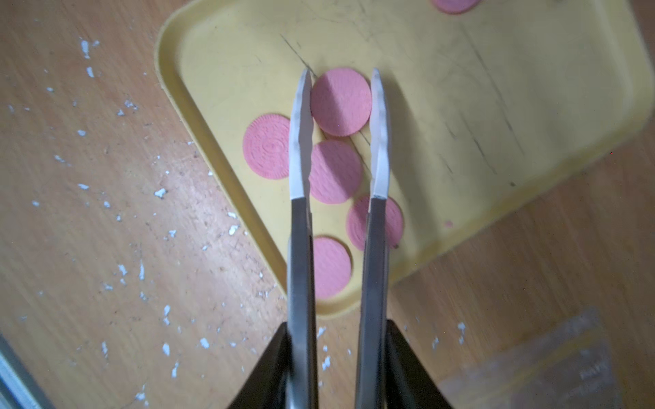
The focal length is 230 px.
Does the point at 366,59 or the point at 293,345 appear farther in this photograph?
the point at 366,59

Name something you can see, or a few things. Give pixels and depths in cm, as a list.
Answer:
- tray (497, 53): 16.8 cm

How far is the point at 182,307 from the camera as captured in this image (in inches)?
6.82

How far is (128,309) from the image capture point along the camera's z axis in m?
0.171

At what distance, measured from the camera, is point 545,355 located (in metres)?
0.191

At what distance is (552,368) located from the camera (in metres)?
0.191

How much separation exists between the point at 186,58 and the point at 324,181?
12.4 cm

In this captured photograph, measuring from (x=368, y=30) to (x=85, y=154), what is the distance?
216 mm

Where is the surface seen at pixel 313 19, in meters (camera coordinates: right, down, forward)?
(-0.013, -0.119, 0.160)

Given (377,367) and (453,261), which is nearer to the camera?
(377,367)

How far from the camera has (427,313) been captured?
0.183 m

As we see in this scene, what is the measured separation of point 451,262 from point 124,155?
10.03 inches

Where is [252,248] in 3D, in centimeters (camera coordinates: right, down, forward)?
(-5.9, 3.3, 17.3)

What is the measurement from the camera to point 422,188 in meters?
0.174

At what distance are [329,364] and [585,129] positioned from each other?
0.263 meters

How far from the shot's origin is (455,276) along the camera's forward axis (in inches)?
7.17

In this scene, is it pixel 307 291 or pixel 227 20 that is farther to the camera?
pixel 227 20

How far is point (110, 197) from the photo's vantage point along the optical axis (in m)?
0.164
